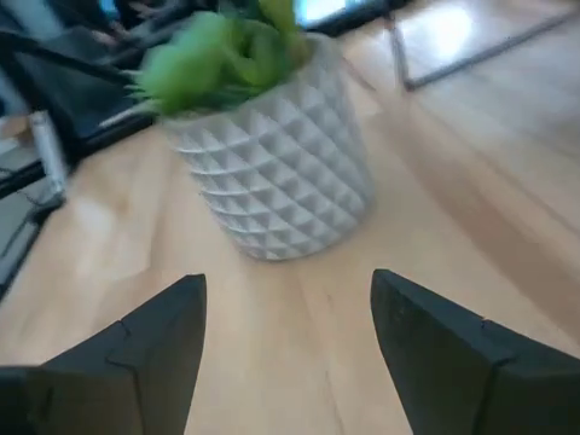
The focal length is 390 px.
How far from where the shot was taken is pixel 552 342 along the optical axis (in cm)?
19.6

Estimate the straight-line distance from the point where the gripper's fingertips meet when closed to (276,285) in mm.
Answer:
180

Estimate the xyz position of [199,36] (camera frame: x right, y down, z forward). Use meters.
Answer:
(-0.058, -0.115, 0.246)

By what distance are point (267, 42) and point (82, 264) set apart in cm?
32.0

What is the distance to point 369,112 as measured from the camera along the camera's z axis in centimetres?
43.2

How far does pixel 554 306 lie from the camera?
0.685ft

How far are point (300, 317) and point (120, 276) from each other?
204mm

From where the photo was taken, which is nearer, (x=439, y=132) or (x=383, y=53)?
(x=439, y=132)

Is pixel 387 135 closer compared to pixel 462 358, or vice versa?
pixel 462 358

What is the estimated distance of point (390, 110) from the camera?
1.379ft

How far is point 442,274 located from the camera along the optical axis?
0.806 ft

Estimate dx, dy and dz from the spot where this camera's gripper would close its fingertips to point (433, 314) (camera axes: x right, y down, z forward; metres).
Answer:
(0.027, 0.000, -0.029)

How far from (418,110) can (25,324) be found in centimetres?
44.2

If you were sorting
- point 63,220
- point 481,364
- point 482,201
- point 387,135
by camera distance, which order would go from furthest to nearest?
point 63,220 → point 387,135 → point 482,201 → point 481,364

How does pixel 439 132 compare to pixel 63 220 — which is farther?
pixel 63 220

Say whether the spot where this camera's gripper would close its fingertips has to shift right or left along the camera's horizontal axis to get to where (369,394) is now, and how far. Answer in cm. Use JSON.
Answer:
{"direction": "right", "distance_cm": 4.0}

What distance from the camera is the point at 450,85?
1.358ft

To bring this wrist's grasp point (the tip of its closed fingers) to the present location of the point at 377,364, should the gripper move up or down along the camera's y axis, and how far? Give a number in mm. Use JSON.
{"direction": "down", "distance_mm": 60}

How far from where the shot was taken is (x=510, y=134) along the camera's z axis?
0.322 meters

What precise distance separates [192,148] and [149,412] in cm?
20.4

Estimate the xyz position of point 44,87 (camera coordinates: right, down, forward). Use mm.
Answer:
(-416, -220, 629)

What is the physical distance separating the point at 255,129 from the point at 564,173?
0.206 metres

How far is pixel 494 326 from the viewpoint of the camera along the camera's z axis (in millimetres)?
76

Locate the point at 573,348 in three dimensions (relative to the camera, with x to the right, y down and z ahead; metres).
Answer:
(0.130, 0.061, 0.191)

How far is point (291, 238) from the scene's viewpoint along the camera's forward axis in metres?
0.281

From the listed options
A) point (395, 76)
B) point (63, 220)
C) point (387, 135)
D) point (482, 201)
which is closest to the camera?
point (482, 201)

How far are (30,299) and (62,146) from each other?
0.370 meters
